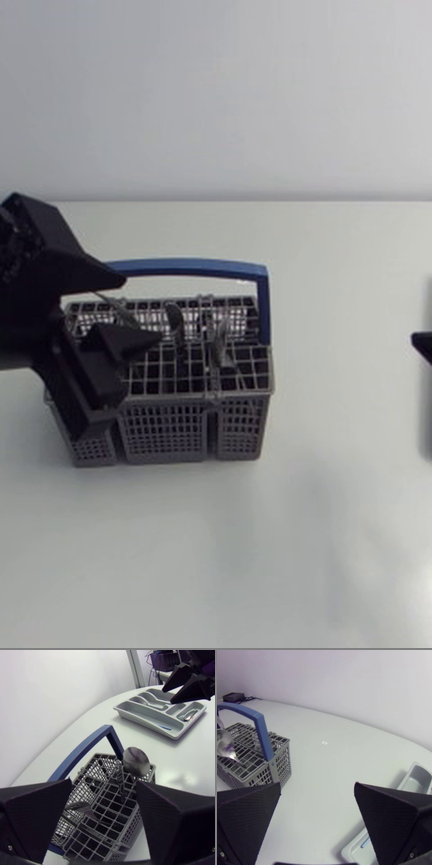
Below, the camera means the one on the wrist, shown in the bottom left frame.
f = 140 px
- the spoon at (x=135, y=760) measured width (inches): 1.6
